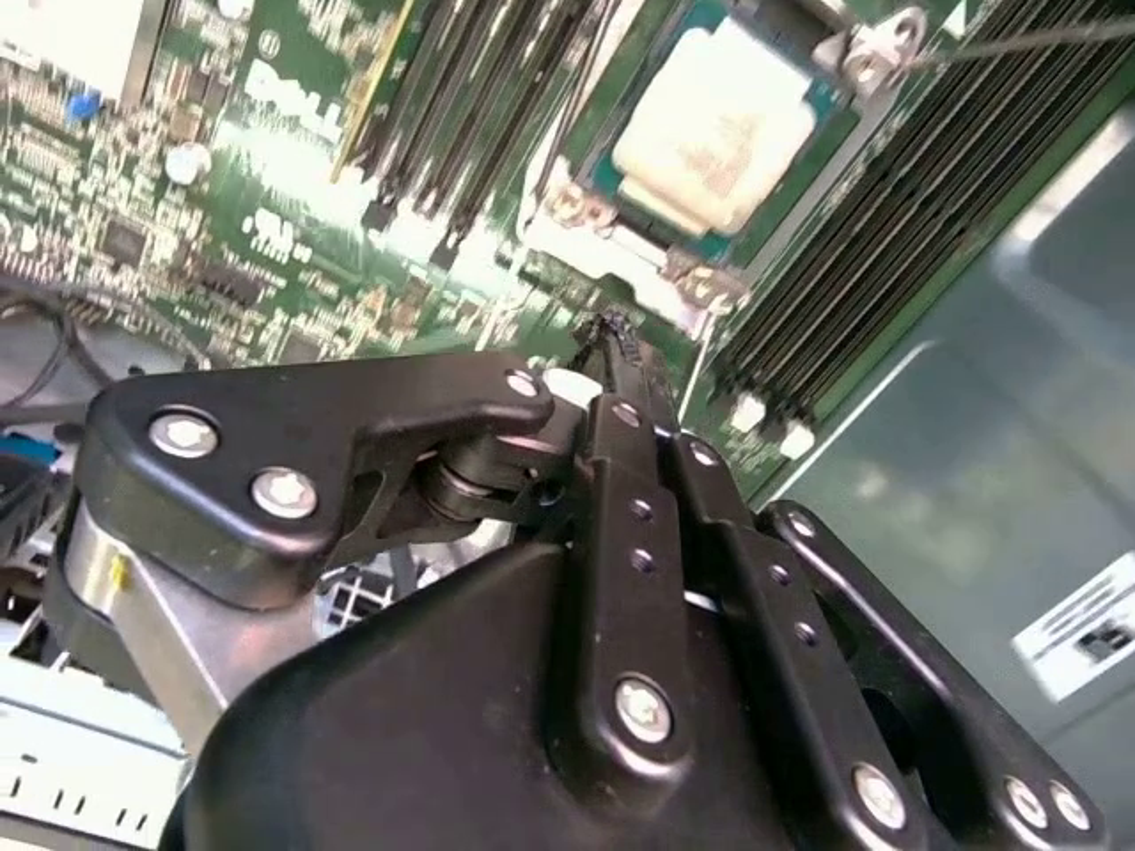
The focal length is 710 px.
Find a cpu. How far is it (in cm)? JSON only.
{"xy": [727, 116], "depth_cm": 18.3}
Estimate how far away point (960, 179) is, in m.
0.195
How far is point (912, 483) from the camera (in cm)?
19.8
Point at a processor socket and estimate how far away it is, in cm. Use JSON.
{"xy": [683, 270], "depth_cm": 20.8}
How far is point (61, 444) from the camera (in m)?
0.253
